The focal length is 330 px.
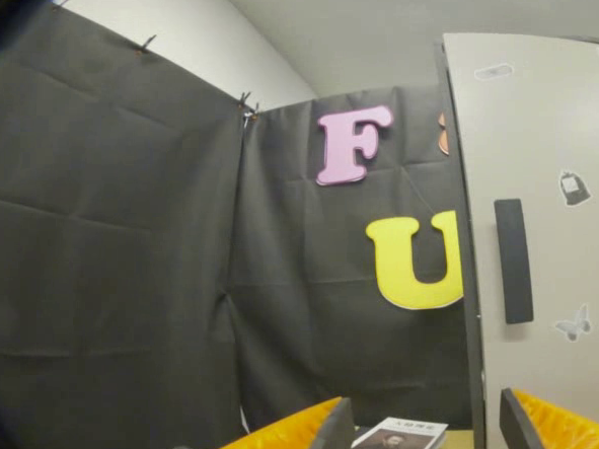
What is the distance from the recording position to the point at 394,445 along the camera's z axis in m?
0.554

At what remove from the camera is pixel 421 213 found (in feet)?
3.151

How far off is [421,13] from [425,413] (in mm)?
2587

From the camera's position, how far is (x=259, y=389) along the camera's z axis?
3.319 ft

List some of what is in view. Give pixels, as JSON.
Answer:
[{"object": "dark vertical handle", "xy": [514, 260]}]

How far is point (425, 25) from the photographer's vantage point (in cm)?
183.5

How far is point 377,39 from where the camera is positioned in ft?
6.893

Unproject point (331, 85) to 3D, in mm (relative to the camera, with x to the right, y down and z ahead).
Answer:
(200, -1469, 2811)

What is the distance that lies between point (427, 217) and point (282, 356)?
0.712 m

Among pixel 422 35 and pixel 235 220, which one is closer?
pixel 235 220

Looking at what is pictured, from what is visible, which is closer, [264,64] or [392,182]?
[392,182]

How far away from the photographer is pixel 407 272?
3.030 ft

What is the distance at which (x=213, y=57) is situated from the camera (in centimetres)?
163.5

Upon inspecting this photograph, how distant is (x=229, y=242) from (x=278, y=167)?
0.362 m

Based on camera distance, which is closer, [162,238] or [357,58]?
[162,238]

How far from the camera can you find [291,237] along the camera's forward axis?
1121mm

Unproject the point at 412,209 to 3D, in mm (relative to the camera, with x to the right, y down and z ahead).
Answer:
(352, -57, 979)

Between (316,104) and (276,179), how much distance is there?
40.7 centimetres
